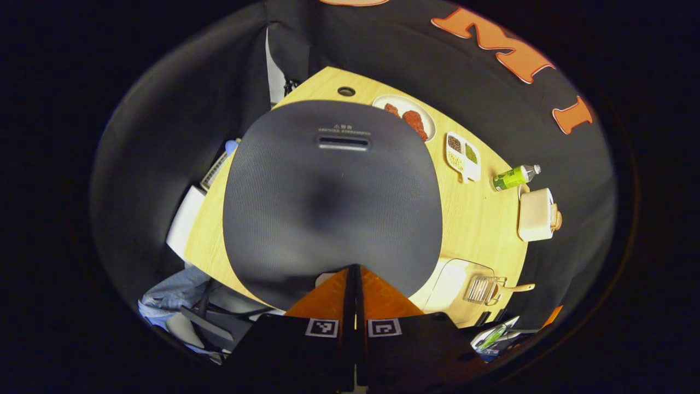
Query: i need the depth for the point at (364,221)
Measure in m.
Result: 0.161
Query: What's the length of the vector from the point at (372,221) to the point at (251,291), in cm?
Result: 14.3
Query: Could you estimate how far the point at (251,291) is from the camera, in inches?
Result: 4.9
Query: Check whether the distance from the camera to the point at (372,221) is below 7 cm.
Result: no
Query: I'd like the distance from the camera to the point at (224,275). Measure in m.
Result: 0.258
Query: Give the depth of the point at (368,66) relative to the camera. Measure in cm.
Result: 47.2
